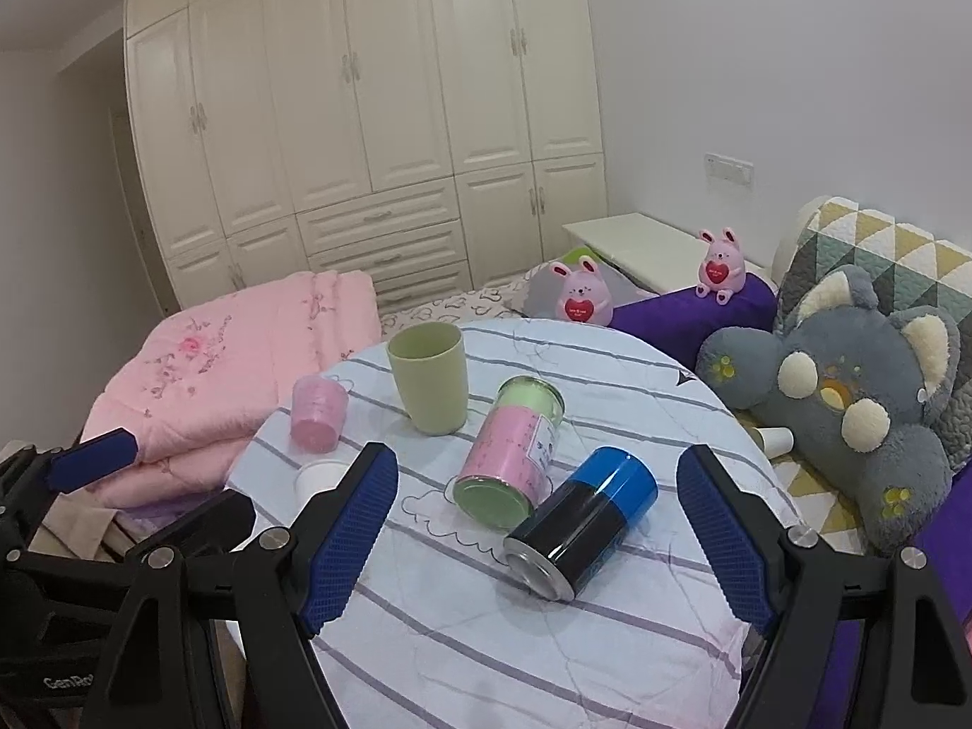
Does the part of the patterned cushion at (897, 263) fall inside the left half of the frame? No.
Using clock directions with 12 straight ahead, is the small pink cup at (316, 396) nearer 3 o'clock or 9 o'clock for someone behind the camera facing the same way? 9 o'clock.
